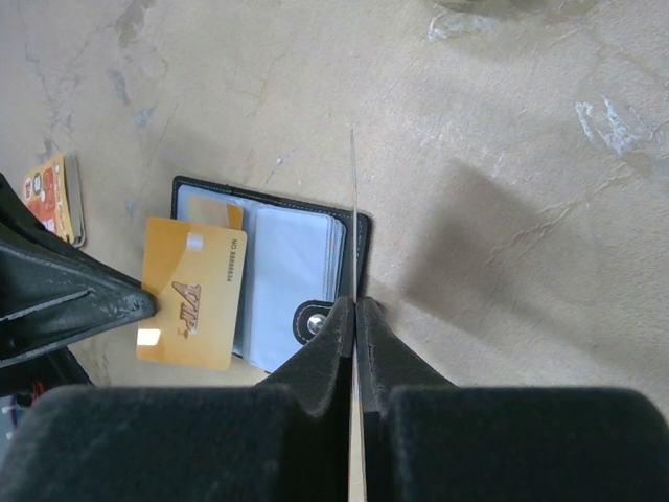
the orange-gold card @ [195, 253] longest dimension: 82 millimetres
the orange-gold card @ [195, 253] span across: 52 millimetres
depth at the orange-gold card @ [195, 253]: 253 millimetres
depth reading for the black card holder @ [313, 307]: 236 millimetres
